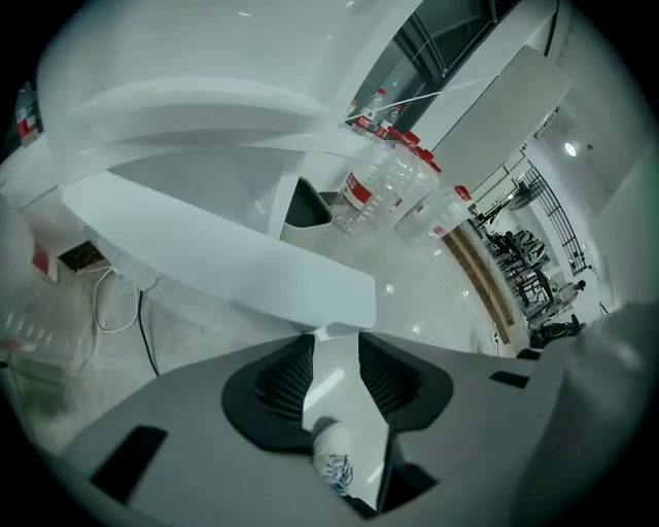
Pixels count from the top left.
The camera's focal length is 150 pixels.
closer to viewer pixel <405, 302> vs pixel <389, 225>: Pixel <405, 302>.
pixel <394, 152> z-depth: 48.6 cm.
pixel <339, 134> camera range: 49.7 cm.
